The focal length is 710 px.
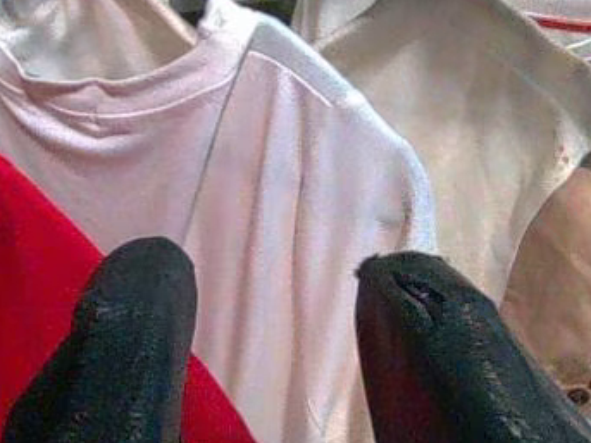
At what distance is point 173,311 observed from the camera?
0.080m

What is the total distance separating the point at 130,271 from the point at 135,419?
0.082ft

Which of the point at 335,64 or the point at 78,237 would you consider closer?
the point at 78,237

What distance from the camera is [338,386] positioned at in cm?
35.5

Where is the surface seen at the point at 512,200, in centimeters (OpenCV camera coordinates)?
(10.6, -1.0, 36.0)

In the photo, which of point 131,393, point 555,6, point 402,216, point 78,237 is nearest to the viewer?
point 131,393

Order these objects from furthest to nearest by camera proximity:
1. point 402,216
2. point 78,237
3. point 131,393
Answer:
point 402,216, point 78,237, point 131,393

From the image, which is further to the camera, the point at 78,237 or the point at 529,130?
the point at 529,130

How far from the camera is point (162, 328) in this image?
7.4 centimetres

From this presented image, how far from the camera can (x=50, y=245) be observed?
21.6cm

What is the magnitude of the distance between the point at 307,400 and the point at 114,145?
0.164 meters

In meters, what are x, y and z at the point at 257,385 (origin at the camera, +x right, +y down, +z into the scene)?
(-0.021, 0.088, 0.376)

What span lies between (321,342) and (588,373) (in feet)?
0.479

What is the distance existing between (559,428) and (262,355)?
1.003 ft

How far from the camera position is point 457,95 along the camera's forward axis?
34.5 cm

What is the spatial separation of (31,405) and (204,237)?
27.4 centimetres

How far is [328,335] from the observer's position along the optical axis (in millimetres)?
343

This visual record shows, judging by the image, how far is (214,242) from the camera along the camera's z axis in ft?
1.112

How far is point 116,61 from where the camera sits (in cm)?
36.4

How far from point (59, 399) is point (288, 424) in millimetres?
332

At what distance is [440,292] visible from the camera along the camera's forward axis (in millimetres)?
84

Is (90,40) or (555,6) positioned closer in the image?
(90,40)

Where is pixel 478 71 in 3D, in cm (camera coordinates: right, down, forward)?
(8.4, -7.0, 33.7)
